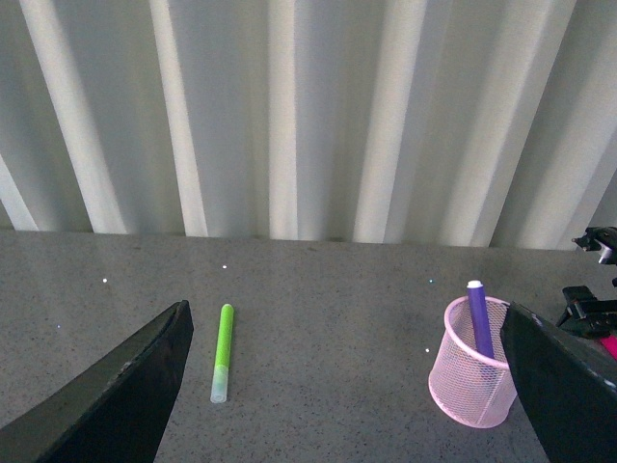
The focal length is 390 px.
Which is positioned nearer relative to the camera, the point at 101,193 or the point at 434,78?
the point at 434,78

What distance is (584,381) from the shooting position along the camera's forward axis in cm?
7.3

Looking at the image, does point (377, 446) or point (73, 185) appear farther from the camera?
point (73, 185)

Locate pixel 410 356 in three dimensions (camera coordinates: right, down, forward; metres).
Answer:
(0.119, 0.141, 0.452)

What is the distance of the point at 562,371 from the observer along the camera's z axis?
3.08 inches

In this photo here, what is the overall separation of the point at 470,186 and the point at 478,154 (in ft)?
0.175

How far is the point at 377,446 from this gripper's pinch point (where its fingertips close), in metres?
0.313

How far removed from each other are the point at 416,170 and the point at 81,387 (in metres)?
0.601

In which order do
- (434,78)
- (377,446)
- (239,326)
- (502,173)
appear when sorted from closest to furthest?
(377,446)
(239,326)
(434,78)
(502,173)

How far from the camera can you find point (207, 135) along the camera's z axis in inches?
22.16

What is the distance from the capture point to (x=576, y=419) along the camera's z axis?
0.075m

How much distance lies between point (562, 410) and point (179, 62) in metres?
0.529

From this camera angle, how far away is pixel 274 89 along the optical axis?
1.738 ft

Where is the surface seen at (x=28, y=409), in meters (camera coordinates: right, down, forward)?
(-0.273, 0.168, 0.371)

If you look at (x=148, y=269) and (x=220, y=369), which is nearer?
(x=220, y=369)

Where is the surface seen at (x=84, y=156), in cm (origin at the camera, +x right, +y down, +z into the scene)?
(-33.2, -11.8, 56.5)

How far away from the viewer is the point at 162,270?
0.569 meters

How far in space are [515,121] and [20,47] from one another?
0.695 meters

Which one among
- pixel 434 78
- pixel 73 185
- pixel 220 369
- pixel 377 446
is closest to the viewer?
pixel 377 446

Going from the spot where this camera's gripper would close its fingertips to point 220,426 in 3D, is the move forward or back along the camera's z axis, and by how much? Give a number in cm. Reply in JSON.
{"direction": "forward", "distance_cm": 26.2}

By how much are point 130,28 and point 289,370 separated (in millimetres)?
490

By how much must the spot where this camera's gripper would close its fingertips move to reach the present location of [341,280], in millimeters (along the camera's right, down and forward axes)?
(40, 43, 470)

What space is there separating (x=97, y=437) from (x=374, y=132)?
554mm

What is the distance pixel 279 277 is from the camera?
569mm

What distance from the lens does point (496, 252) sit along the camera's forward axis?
658 millimetres

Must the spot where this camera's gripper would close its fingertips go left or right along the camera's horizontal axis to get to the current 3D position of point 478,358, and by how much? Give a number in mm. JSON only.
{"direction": "right", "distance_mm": 137}

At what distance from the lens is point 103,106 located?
1.786ft
